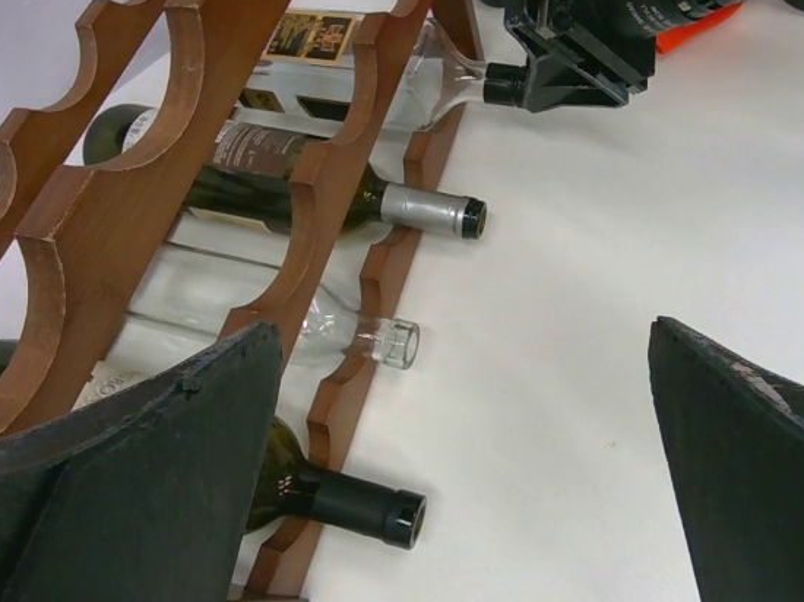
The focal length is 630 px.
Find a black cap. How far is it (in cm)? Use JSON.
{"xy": [407, 507], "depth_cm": 34.4}
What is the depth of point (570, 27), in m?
0.31
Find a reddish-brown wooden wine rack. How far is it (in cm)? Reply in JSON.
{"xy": [88, 215], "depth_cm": 19.3}
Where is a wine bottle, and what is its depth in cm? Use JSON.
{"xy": [239, 192], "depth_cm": 43.1}
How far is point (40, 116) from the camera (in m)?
0.38
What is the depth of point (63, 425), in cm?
8.7
